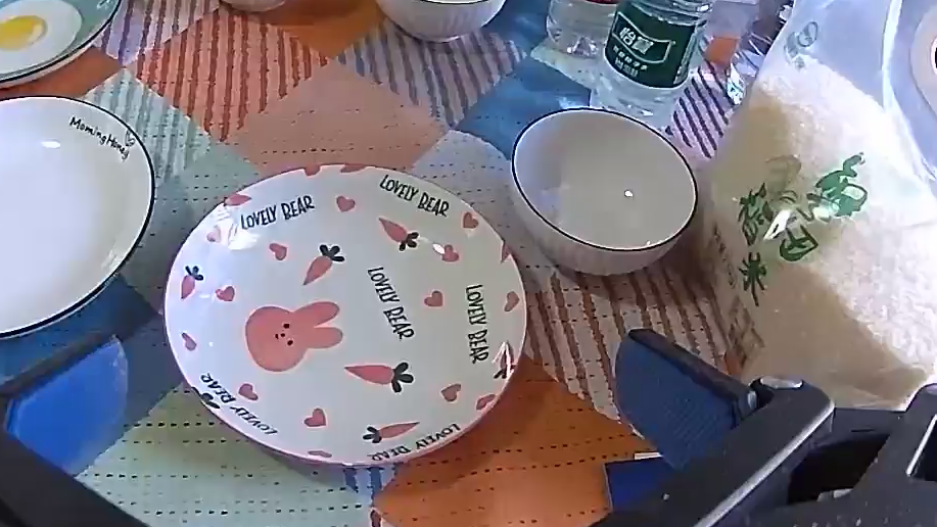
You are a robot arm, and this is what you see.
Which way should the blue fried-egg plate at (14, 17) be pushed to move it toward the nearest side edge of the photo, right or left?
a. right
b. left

b

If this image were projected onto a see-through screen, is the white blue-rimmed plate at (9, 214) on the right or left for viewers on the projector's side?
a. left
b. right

a

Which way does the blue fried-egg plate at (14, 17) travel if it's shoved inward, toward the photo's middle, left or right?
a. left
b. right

b

